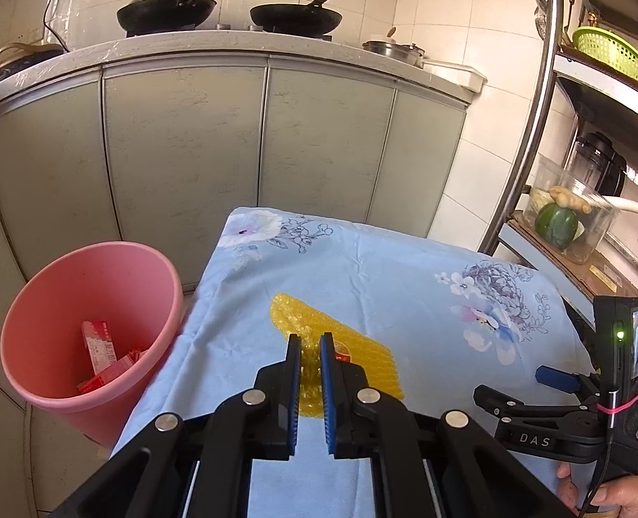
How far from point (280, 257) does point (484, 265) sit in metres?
0.29

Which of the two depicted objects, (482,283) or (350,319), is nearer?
(350,319)

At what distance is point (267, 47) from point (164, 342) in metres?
0.65

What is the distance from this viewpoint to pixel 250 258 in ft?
0.99

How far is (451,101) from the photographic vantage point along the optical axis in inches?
33.09

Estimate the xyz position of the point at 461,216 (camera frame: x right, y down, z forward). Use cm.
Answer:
(57.9, -17.9, 104.7)

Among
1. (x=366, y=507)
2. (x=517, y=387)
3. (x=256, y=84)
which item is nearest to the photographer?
(x=366, y=507)

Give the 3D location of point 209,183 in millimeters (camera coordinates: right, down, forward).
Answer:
(-281, -197, 680)

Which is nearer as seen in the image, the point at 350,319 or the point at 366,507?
the point at 366,507

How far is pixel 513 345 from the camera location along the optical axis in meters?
0.27

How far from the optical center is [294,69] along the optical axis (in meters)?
0.59

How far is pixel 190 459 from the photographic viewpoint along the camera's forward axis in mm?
60

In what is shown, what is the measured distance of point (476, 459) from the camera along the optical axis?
51 millimetres

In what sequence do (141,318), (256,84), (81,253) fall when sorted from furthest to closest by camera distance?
(256,84) → (141,318) → (81,253)

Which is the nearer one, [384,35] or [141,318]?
[141,318]

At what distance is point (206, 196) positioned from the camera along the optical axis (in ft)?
2.29

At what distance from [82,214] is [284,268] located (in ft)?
2.05

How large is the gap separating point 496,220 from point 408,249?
0.31 metres

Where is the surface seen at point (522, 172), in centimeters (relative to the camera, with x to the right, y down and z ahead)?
(41.2, -17.9, 44.8)

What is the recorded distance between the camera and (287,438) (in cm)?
6.6

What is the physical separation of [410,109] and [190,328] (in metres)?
0.89

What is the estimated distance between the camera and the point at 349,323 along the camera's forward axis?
26.6cm

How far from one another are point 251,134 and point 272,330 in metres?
0.57
